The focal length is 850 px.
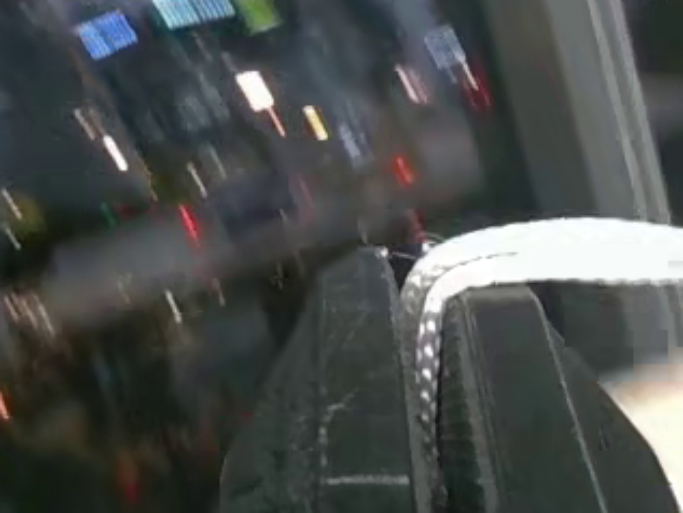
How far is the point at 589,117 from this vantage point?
0.907 metres

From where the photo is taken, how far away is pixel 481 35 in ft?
3.023

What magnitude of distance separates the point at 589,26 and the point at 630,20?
6.4 centimetres

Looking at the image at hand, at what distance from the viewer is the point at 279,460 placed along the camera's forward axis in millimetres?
66

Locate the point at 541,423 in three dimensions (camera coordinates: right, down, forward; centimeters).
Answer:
(1.6, 1.3, 6.9)

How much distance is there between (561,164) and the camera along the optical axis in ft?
3.047

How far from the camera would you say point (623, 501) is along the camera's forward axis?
0.210ft

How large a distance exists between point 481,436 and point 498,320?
14 mm

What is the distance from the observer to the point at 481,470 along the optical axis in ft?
0.214

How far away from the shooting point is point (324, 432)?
0.067 m

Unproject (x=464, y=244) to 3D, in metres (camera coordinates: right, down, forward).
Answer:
(0.012, -0.001, 0.086)

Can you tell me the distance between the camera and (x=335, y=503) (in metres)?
0.062

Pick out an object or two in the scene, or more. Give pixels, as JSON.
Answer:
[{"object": "cord", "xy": [628, 259]}]
